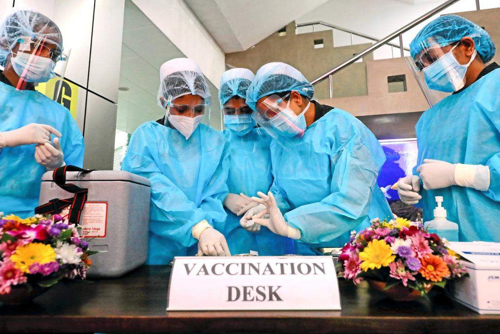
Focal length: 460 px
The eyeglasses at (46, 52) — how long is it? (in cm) About 16 centimetres.
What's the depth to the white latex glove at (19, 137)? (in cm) About 122 centimetres.
